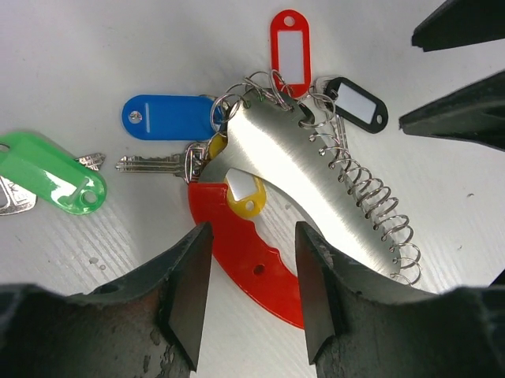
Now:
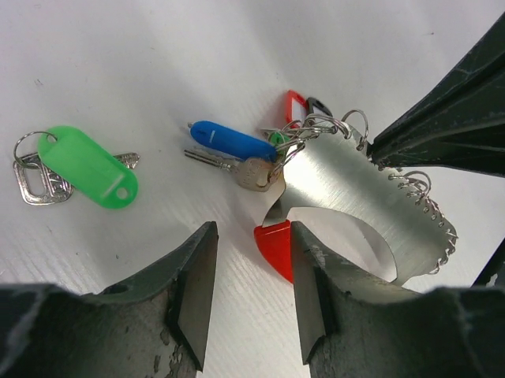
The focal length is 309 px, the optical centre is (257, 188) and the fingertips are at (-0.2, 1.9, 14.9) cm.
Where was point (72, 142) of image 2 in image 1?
[27, 150]
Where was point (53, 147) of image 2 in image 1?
[7, 156]
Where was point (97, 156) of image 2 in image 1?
[55, 161]
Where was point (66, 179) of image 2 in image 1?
[26, 188]
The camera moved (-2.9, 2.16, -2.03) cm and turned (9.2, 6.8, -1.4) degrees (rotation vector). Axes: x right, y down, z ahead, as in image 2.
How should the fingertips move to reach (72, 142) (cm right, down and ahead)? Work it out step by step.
Same point in image 1: (27, 150)
Lens distortion: small
Corrected for the turn = (27, 150) rotated by (-9.2, -6.8, 1.4) degrees = (-33, 192)
Shift in x = -33 - 72 = -105 px
Pixels from centre = -33 - 257 = -290 px
Depth = (focal length · move right - pixels from centre · move ahead) / shift = (309 · (-2.9) - (-290) · (-2.03)) / (-105) = (-896.1 - 588.7) / (-105) = -1484.8 / (-105) = 14.1 cm
Right of the camera = (x - centre x) · depth / focal length = (72 - 257) · 14.1 / 309 = -8.4 cm
Down from the camera = (y - centre y) · depth / focal length = (142 - 188) · 14.1 / 309 = -2.1 cm
From the fingertips = (right, down, depth) - fingertips = (-8.4, -2.1, 14.1) - (-0.2, 1.9, 14.9) = (-8.2, -4.0, -0.8) cm
Would closing now pinch that exact spot? no
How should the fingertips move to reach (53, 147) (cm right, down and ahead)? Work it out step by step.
Same point in image 1: (7, 156)
Lens distortion: small
Corrected for the turn = (7, 156) rotated by (-9.2, -6.8, 1.4) degrees = (-58, 198)
Shift in x = -58 - 53 = -111 px
Pixels from centre = -58 - 257 = -315 px
Depth = (focal length · move right - pixels from centre · move ahead) / shift = (309 · (-2.9) - (-315) · (-2.03)) / (-111) = (-896.1 - 639.45) / (-111) = -1535.55 / (-111) = 13.8 cm
Right of the camera = (x - centre x) · depth / focal length = (53 - 257) · 13.8 / 309 = -9.1 cm
Down from the camera = (y - centre y) · depth / focal length = (147 - 188) · 13.8 / 309 = -1.8 cm
From the fingertips = (right, down, depth) - fingertips = (-9.1, -1.8, 13.8) - (-0.2, 1.9, 14.9) = (-8.9, -3.7, -1.1) cm
Would closing now pinch that exact spot? no
